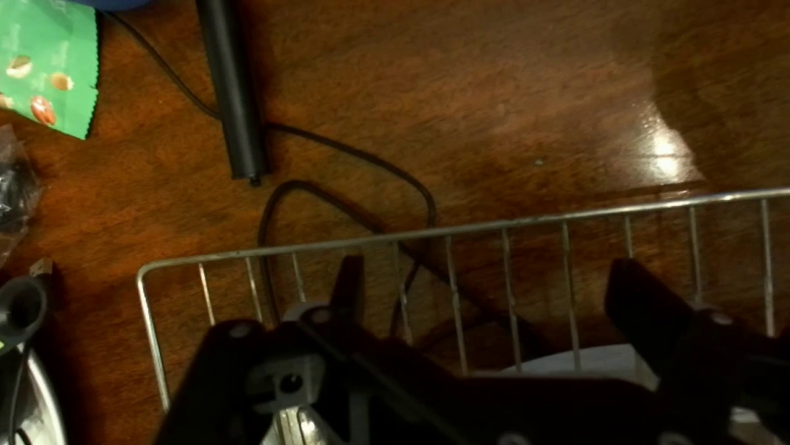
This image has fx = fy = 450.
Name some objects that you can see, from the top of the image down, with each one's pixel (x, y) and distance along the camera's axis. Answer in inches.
1. green snack packet: [49, 59]; 8.9 in
2. black plastic part: [240, 114]; 7.9 in
3. black plastic part: [17, 180]; 9.3 in
4. clear plastic bag: [20, 190]; 9.4 in
5. metal wire dish rack: [757, 207]; 7.4 in
6. black plastic part: [24, 300]; 7.1 in
7. white plate: [618, 361]; 7.8 in
8. white plate: [44, 425]; 9.4 in
9. black cable: [14, 428]; 8.8 in

